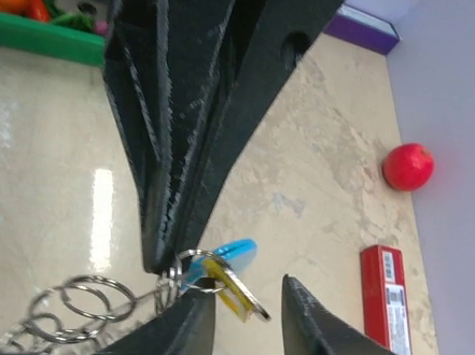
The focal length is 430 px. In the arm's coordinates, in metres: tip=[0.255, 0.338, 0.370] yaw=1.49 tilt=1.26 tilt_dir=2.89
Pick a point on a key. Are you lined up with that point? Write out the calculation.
Key: at (217, 270)
Going straight down, the gripper lands at: (89, 348)
Gap right in the image: about -0.010 m (measured parallel to the ground, though from here the point appears right of the landing spot)
Gap up in the image: about 0.004 m
Image right, in the arm's axes = (cos(yaw), sin(yaw)) = (cos(1.49), sin(1.49)) = (0.081, 0.997)
Image up, in the arm's axes = (-sin(yaw), cos(yaw)) = (-0.997, 0.081)
Move = gap right * image right + gap up * image up = -0.010 * (0.081, 0.997) + 0.004 * (-0.997, 0.081) = (-0.005, -0.010) m
New position = tip + move = (0.255, 0.338) + (-0.005, -0.010) = (0.250, 0.328) m
Length of the move = sqrt((-0.005)^2 + (-0.010)^2) = 0.011 m
Lined up (within 0.02 m)? 0.011 < 0.02, so yes
